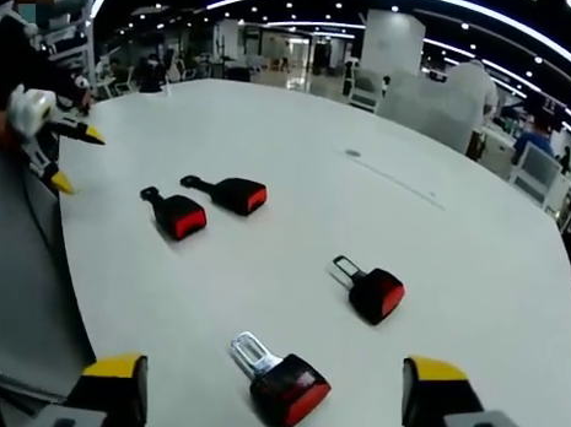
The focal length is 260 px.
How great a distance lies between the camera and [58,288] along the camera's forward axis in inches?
8.86

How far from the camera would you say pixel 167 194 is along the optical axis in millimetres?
392

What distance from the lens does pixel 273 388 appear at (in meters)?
0.157

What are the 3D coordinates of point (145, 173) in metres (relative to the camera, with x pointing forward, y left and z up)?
(0.448, 0.267, 0.084)

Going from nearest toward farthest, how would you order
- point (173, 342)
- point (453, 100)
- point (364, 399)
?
point (364, 399) < point (173, 342) < point (453, 100)

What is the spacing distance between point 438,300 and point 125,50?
19.190ft

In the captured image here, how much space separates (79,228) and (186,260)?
0.201 meters

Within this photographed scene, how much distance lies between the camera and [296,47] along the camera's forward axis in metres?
4.961

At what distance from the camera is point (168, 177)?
0.439 meters

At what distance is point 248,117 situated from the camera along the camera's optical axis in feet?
2.648

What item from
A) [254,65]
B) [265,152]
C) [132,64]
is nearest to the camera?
[265,152]

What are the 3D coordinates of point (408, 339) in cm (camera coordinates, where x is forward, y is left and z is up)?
(22.6, -13.1, -12.5)

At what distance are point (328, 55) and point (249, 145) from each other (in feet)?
18.067

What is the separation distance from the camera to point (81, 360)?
0.163 meters

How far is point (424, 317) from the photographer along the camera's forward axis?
25.0cm

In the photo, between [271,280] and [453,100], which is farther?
[453,100]

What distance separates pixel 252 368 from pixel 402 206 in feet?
1.227

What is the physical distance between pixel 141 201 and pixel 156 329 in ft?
0.777

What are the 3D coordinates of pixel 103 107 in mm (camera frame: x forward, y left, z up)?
(1083, 962, 624)

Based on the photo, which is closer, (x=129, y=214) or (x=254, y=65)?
(x=129, y=214)

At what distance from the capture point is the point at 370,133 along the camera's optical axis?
812 millimetres

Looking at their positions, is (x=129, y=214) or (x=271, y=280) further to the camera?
(x=129, y=214)

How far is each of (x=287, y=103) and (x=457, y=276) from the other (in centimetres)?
95.7
